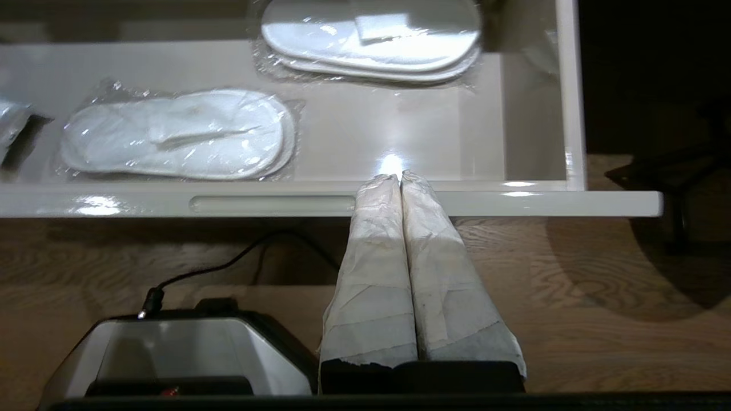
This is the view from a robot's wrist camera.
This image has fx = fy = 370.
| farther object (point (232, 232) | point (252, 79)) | point (232, 232) |
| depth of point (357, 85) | 47 centimetres |
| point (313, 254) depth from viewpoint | 85 centimetres |
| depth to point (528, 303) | 84 centimetres |
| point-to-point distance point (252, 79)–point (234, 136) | 9 centimetres |
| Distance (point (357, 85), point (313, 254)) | 48 centimetres |
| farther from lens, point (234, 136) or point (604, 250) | point (604, 250) |
